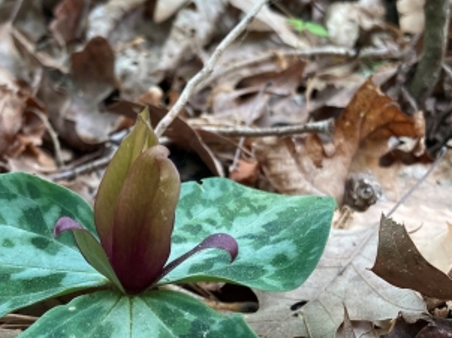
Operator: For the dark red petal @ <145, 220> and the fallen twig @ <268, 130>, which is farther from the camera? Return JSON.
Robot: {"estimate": "fallen twig"}
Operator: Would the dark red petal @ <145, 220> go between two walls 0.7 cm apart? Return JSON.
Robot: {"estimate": false}
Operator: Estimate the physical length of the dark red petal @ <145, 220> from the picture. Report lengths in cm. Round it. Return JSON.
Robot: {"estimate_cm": 4}
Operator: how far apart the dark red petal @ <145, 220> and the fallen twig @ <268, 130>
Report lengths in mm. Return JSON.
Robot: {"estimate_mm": 153}
